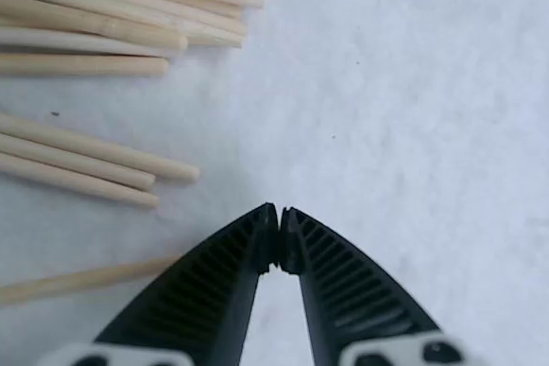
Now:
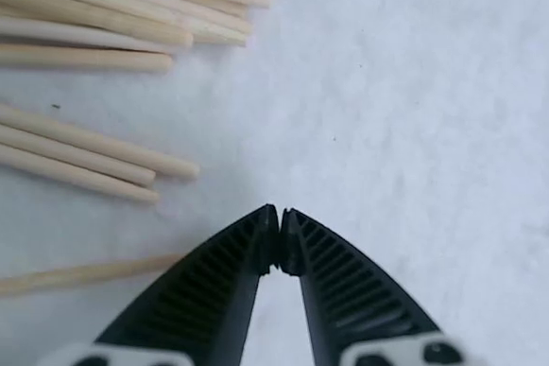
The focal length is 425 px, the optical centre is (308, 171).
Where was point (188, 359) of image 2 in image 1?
[187, 358]
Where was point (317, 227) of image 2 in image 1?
[316, 226]
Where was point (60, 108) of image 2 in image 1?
[58, 115]
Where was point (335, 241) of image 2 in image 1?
[335, 240]
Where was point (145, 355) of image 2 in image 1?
[145, 354]
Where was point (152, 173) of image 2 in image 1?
[152, 177]
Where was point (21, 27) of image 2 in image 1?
[18, 36]
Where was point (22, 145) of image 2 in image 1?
[22, 152]
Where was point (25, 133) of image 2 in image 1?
[26, 141]
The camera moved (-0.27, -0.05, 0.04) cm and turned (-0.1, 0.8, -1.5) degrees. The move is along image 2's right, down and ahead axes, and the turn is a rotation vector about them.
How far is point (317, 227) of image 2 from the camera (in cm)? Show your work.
Match in image 1: (316, 226)
Lens distortion: small
Corrected for the turn = (316, 226) rotated by (0.1, -0.8, 1.5) degrees = (309, 225)
Parallax in x = 309 - 317 = -8 px, too small to triangulate
Depth ≈ 12.6 cm
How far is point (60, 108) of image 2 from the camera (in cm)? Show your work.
Match in image 1: (58, 115)
Lens distortion: small
Corrected for the turn = (58, 115) rotated by (0.1, -0.8, 1.5) degrees = (51, 107)
Parallax in x = 51 - 60 = -9 px, too small to triangulate
Depth ≈ 14.7 cm
